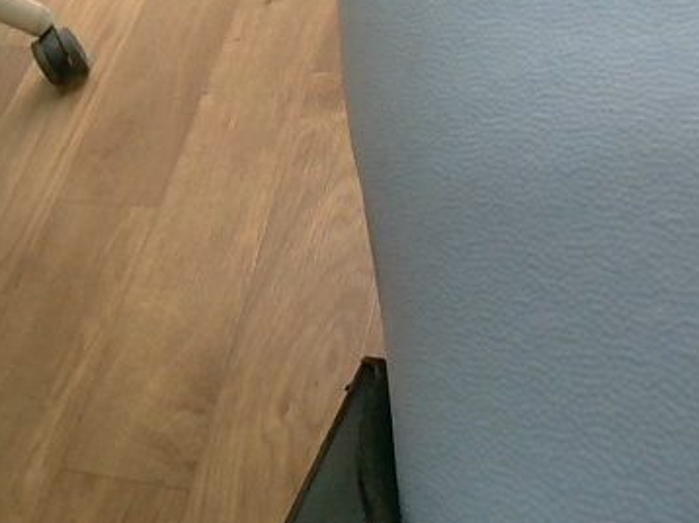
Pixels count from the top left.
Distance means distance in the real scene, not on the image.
Going straight from pixel x=452, y=10 to pixel x=526, y=227 covers 0.020 meters.
The camera is separated from pixel x=280, y=182 by 0.685 meters.
The depth of pixel x=526, y=227 is 0.065 meters.
Of pixel x=452, y=10 and pixel x=170, y=104, the more distant from the viewpoint is pixel x=170, y=104.
